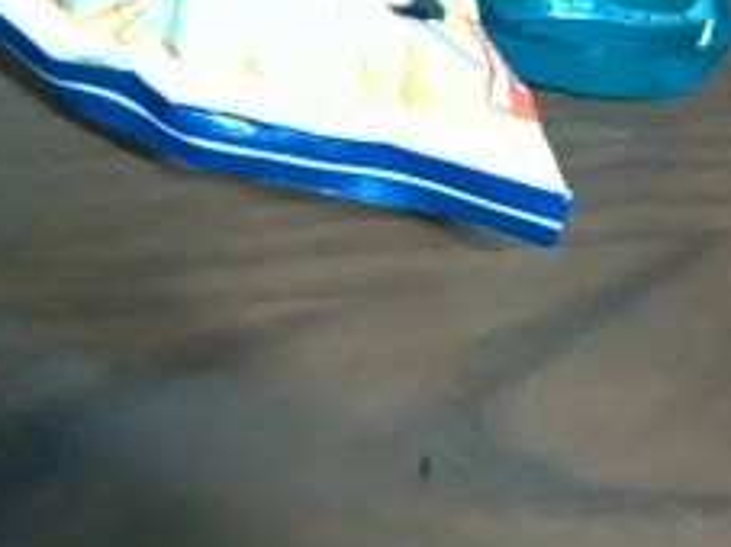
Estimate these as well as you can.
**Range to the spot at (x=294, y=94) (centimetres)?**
About 20.9 cm.

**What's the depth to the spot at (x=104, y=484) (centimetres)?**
Depth: 21.7 cm.

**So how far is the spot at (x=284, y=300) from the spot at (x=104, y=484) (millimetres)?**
Estimated: 59 mm.

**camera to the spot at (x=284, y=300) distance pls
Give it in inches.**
9.7 in from the camera.

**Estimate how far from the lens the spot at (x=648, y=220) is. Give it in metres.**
Maybe 0.285 m.

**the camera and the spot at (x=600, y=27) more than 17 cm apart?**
Yep

